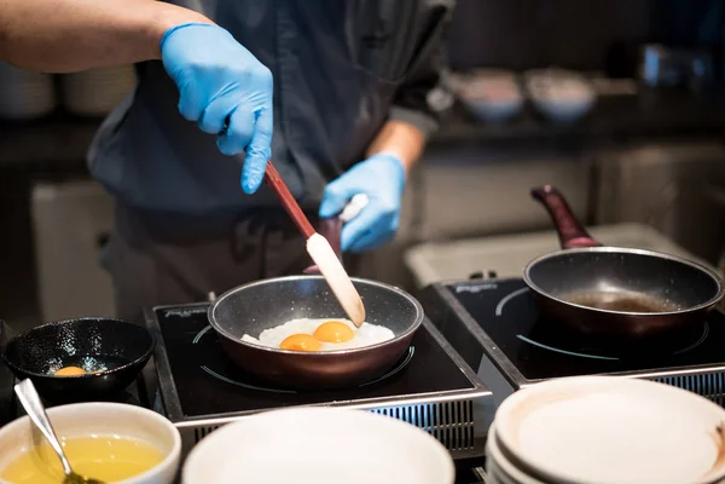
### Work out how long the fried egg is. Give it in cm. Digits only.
15

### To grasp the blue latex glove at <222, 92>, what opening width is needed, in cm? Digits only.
10

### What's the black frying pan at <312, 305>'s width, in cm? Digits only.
21

